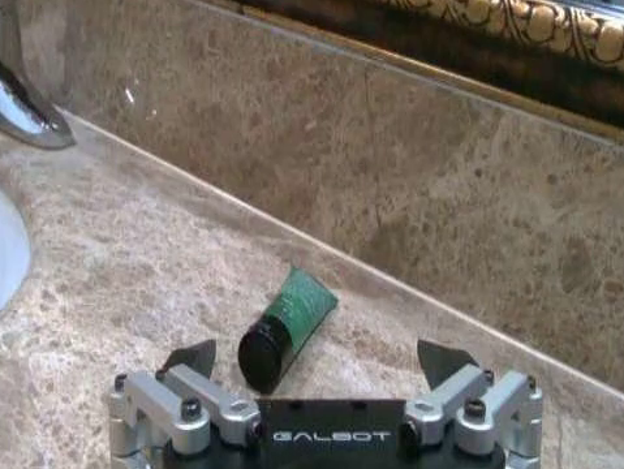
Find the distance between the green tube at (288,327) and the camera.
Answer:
22.5 centimeters
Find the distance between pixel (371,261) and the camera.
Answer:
35.8 centimeters
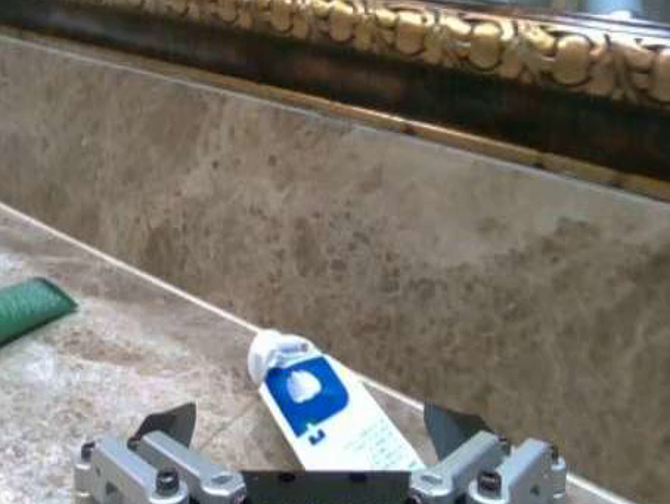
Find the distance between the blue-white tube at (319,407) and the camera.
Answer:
24.3 centimeters
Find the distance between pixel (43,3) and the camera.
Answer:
36.9 centimeters
